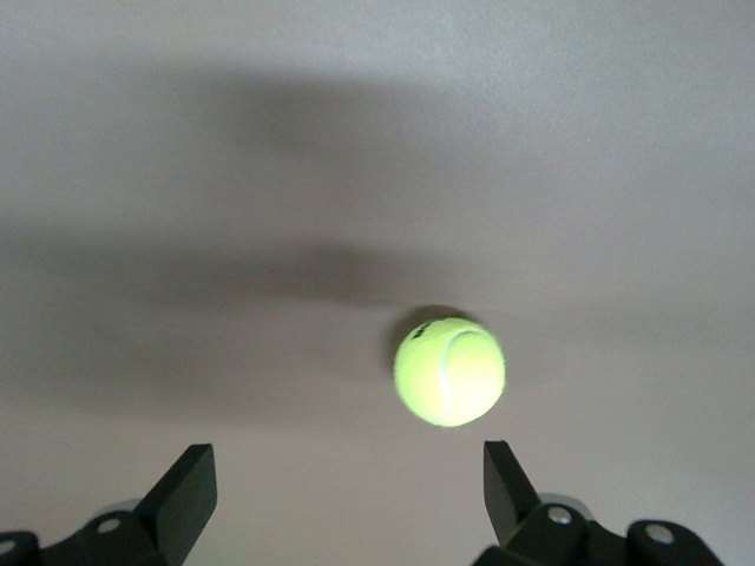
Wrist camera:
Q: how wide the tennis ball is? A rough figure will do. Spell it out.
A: Sixty-six millimetres
